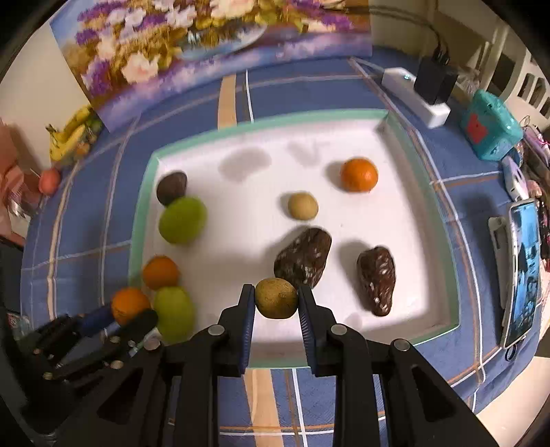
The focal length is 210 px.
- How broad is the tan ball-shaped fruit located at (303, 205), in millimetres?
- 27mm
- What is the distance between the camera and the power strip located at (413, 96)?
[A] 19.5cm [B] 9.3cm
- [A] 19.5cm
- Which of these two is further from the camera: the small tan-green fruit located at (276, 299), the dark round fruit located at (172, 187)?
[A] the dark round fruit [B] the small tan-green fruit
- [A] the dark round fruit
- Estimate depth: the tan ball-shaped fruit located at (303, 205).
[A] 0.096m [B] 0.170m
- [B] 0.170m
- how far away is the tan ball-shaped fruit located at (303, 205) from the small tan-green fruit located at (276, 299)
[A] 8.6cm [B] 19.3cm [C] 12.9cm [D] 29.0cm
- [A] 8.6cm
